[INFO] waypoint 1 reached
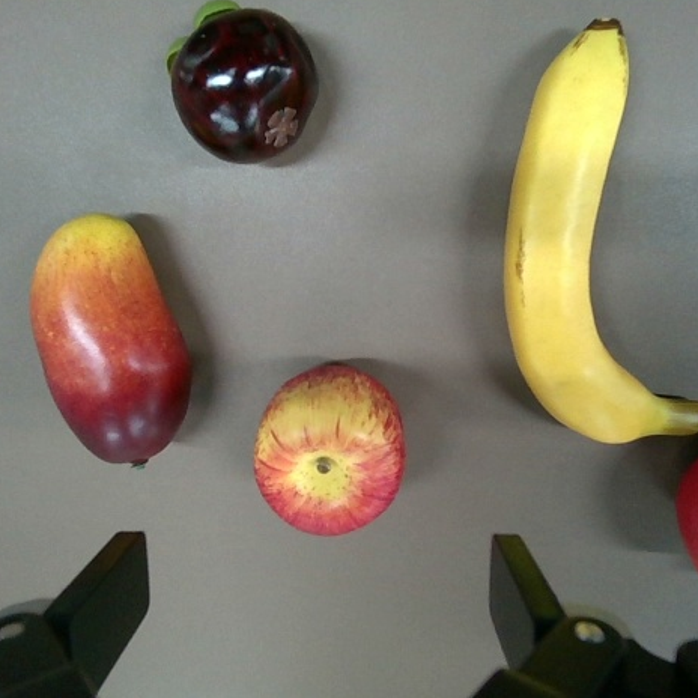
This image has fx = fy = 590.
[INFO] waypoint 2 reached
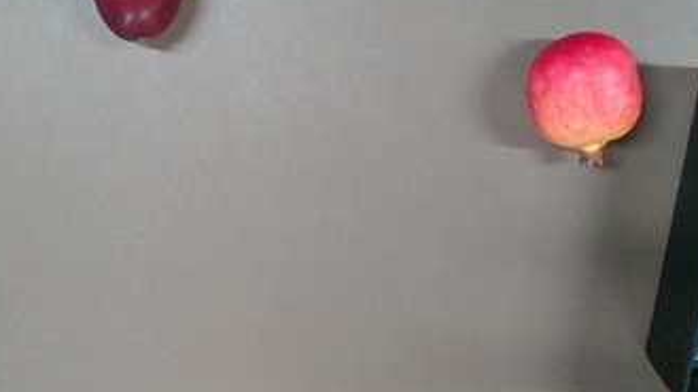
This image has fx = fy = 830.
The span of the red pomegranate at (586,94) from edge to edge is 0.08 m.
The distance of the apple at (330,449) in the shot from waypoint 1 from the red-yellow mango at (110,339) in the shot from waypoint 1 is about 0.11 m.
